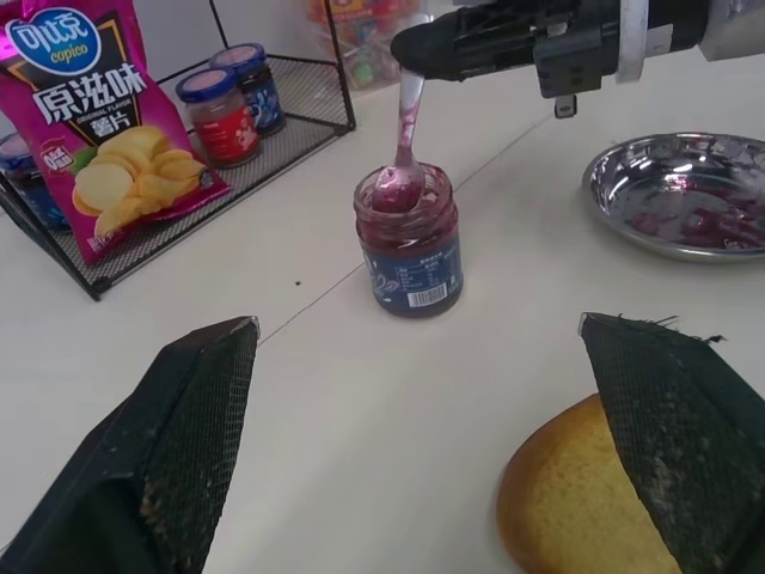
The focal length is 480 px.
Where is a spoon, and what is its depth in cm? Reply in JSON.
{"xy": [399, 185], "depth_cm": 25.8}
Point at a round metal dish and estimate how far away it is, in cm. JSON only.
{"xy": [681, 194], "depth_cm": 32.8}
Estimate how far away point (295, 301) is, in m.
0.330
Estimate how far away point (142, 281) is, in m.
0.378
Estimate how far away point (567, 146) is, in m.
0.416
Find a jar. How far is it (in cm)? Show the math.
Location: (410, 248)
Edges: (361, 246), (458, 237)
Size in the image = √((458 - 361)² + (246 - 237)²) = 97 px
Real size ≈ 5.5 cm
Depth = focal length × real size / size in the image = 480 × 5.5 / 97 = 27.2 cm
